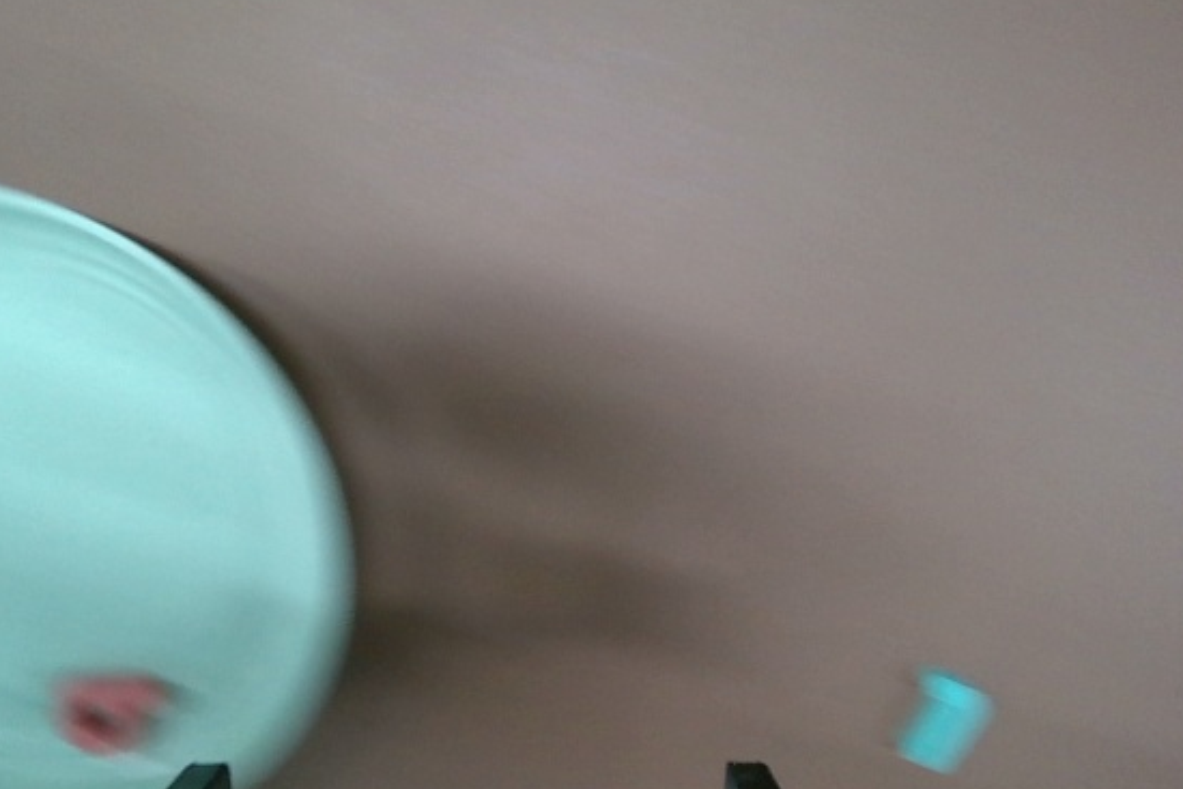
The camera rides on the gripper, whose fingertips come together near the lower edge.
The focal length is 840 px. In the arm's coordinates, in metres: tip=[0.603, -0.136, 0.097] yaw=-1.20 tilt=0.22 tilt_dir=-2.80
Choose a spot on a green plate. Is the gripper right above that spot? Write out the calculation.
Green plate: at (54, 325)
Going straight down, the gripper lands at: (502, 561)
Gap right in the picture ≈ -0.126 m
Gap up in the picture ≈ 0.078 m
Picture right, in the arm's axes = (cos(yaw), sin(yaw)) = (cos(-1.20), sin(-1.20)) = (0.362, -0.932)
Picture up, in the arm's axes = (-sin(yaw), cos(yaw)) = (0.932, 0.362)
Move = gap right * picture right + gap up * picture up = -0.126 * (0.362, -0.932) + 0.078 * (0.932, 0.362) = (0.027, 0.146) m
Goal = tip + move = (0.603, -0.136) + (0.027, 0.146) = (0.630, 0.010) m
Length of the move = sqrt(0.027^2 + 0.146^2) = 0.148 m
Lined up (within 0.02 m)? 0.148 >= 0.02, so no
